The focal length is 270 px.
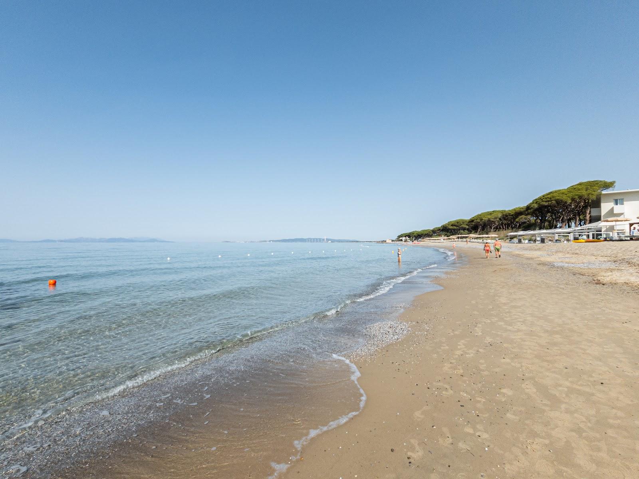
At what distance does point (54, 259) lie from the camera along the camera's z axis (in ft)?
132

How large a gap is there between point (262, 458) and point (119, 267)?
1348 inches

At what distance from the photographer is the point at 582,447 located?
10.8 feet

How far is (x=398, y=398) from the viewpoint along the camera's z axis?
4.65 meters

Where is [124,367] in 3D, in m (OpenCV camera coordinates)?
(-4.72, 3.11, 6.61)

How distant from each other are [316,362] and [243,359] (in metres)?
1.91

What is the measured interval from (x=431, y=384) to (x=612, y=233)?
55.8 metres

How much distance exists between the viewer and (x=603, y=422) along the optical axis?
12.1 feet

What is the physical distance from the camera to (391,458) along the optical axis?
331 cm

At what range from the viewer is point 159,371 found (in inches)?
252

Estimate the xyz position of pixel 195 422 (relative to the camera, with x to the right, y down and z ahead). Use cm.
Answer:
(-199, 294, 439)

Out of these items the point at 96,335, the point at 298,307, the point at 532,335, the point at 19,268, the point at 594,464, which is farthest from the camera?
the point at 19,268

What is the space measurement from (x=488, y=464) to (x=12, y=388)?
8694 mm

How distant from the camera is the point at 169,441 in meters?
3.96

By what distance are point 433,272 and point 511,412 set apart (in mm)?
21316

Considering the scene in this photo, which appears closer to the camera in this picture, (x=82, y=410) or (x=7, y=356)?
(x=82, y=410)

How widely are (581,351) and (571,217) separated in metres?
80.3

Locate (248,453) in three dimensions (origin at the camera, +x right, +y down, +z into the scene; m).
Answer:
(-0.94, 2.82, 3.59)

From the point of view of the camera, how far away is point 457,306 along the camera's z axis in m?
11.0

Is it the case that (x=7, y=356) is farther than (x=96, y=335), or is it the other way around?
(x=96, y=335)

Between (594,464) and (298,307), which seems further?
(298,307)

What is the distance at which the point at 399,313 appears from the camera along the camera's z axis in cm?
1079

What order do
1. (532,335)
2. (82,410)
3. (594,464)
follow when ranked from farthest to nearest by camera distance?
(532,335) > (82,410) > (594,464)
